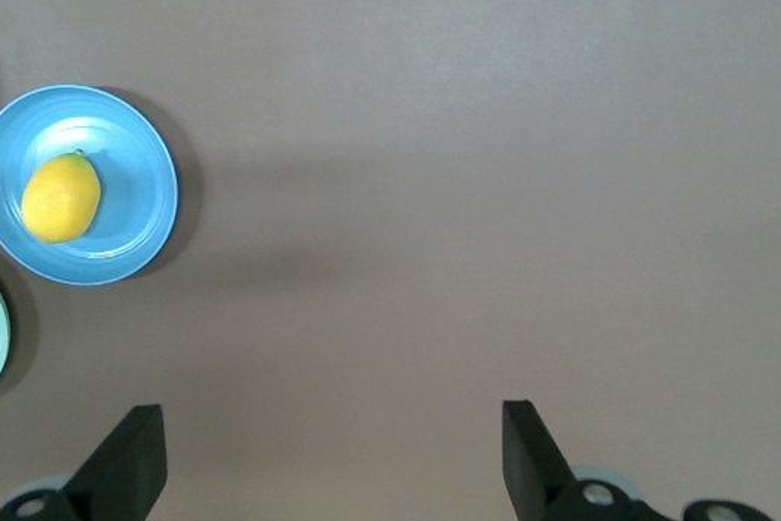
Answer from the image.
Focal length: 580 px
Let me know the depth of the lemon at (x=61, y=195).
20.2 inches
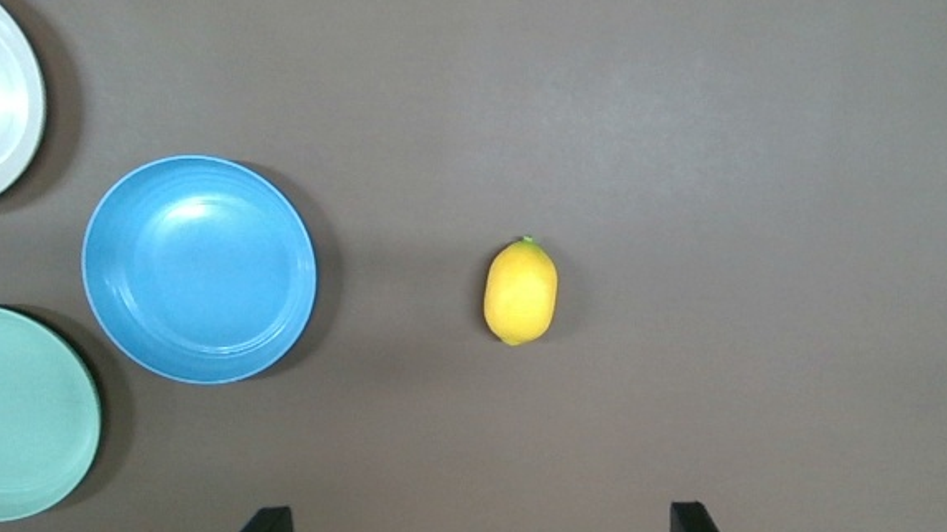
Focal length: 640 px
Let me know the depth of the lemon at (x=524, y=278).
20.3 inches
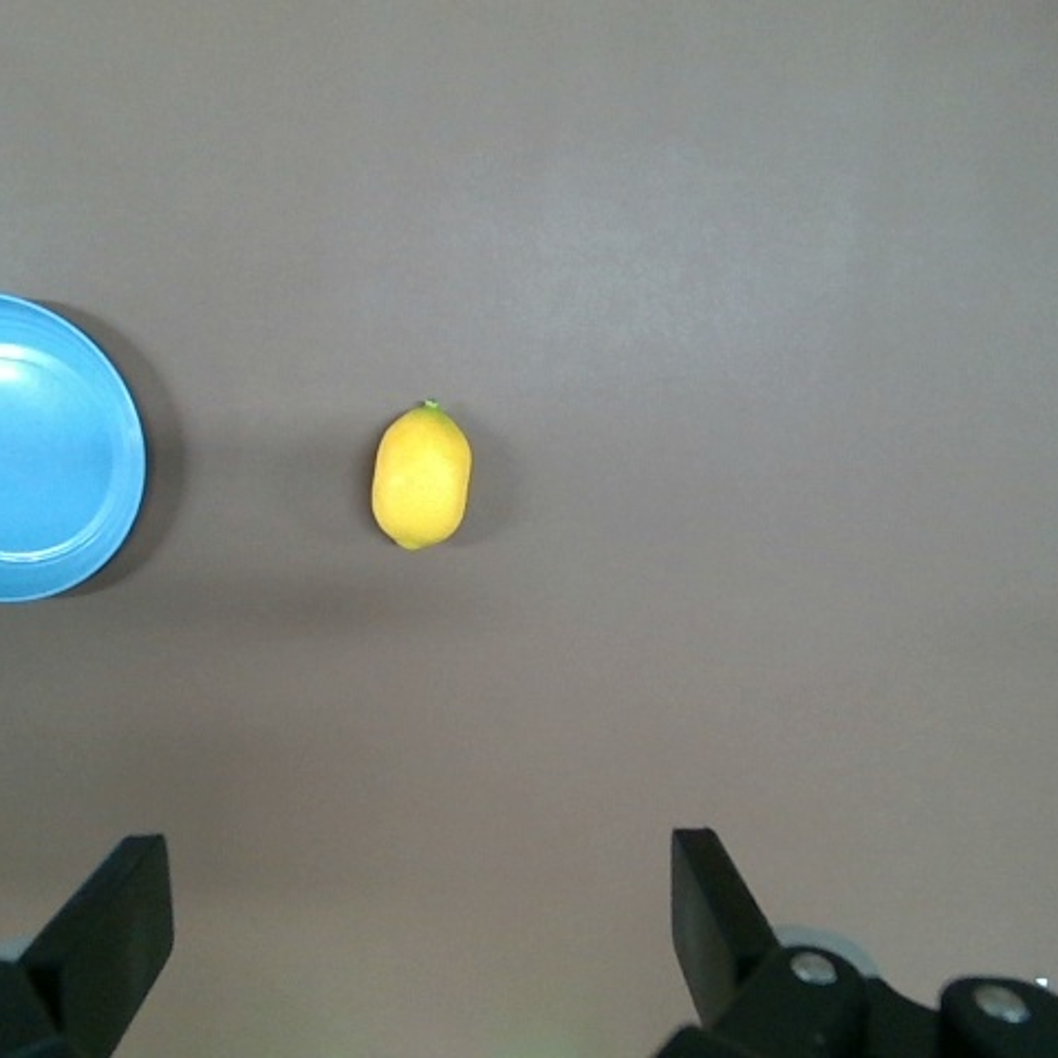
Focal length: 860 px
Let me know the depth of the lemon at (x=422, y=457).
19.8 inches
